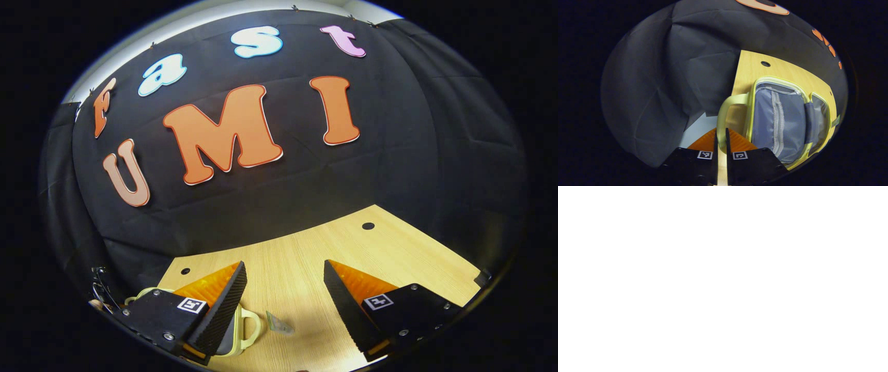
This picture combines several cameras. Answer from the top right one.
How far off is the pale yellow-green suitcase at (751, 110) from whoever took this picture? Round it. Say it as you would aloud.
fifteen centimetres
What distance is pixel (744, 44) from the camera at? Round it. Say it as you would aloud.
forty-three centimetres
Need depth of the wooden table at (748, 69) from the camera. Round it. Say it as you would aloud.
thirty-seven centimetres
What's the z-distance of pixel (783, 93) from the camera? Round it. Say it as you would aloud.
twenty-four centimetres
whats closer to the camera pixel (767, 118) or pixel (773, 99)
pixel (767, 118)
